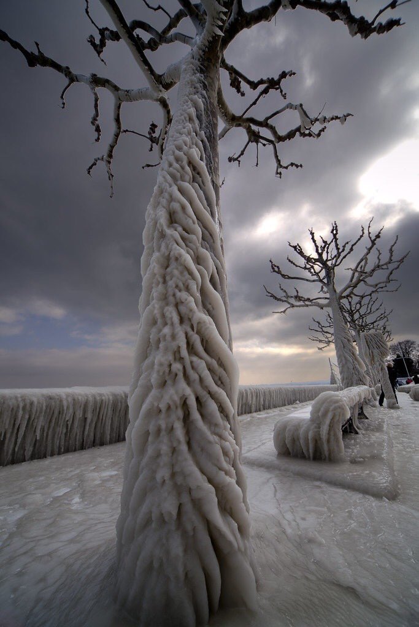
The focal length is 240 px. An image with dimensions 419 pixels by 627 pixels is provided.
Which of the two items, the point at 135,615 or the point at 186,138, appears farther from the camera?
the point at 186,138

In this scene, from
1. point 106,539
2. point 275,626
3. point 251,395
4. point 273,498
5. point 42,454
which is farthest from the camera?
point 251,395

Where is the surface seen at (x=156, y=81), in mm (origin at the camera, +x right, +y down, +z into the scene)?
(-435, -1891, 1942)

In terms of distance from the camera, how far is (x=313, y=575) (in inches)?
30.7

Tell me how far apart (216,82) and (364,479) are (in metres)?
2.75

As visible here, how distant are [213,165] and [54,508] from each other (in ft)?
6.97

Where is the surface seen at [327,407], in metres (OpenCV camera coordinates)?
(0.93, 0.74, 1.88)

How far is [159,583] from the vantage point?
59 cm

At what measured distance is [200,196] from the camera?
1.12 m

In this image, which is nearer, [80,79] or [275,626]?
[275,626]

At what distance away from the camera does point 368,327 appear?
38.8ft

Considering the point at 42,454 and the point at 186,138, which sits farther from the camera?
the point at 42,454

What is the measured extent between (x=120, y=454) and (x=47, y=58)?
13.6 feet

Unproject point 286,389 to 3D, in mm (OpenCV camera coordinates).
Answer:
(2783, 2750, 8586)

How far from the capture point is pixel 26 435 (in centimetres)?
229

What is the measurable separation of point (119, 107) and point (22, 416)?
10.8ft

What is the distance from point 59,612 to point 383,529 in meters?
1.25

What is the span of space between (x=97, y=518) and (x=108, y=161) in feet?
12.2

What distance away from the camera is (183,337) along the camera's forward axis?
82 centimetres

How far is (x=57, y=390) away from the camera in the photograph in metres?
2.53

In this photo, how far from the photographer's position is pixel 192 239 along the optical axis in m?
0.99

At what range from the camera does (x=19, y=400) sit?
2.23 meters

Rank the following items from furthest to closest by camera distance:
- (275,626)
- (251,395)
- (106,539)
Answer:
1. (251,395)
2. (106,539)
3. (275,626)
